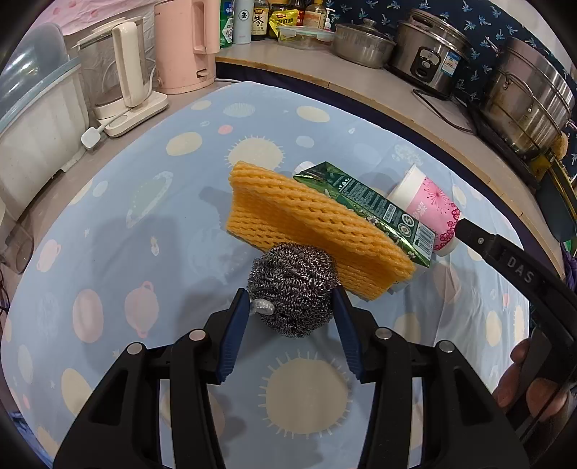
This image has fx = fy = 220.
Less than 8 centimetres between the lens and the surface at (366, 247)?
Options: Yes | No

No

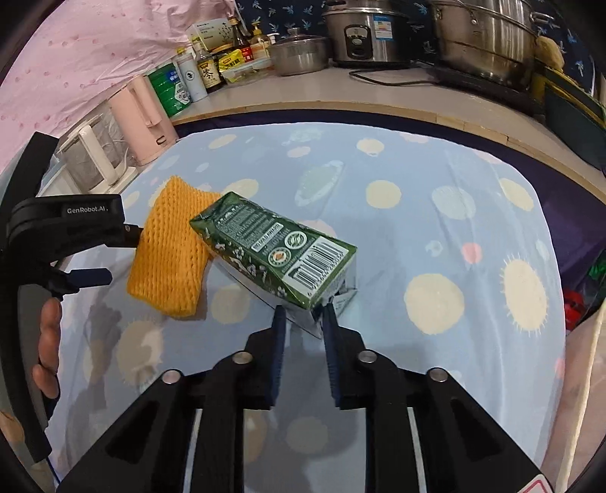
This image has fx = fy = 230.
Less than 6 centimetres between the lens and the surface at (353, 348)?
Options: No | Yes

No

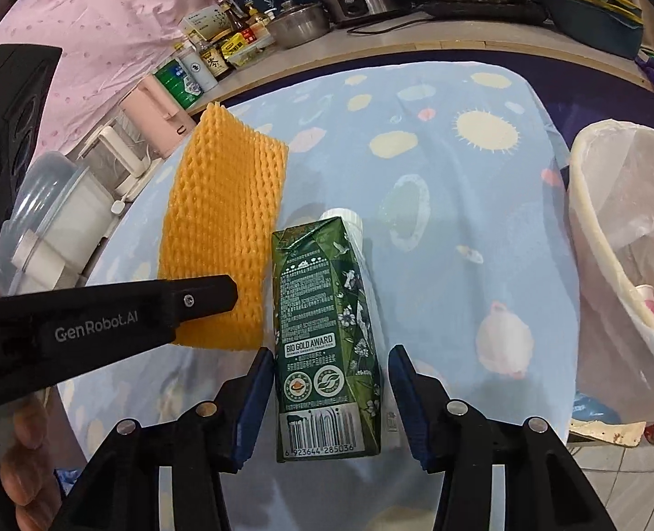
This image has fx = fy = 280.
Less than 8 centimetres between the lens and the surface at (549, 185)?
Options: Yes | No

No

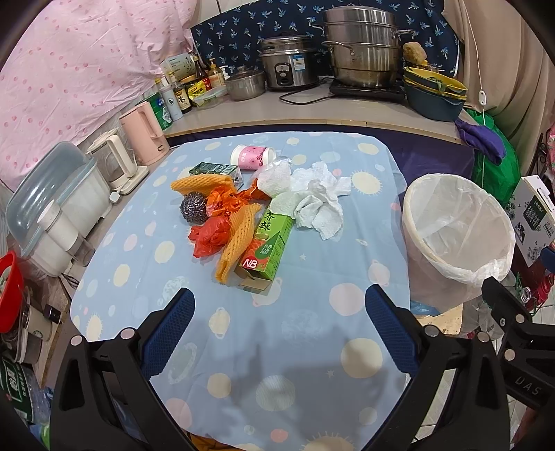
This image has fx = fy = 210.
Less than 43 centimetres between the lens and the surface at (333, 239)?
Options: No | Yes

Yes

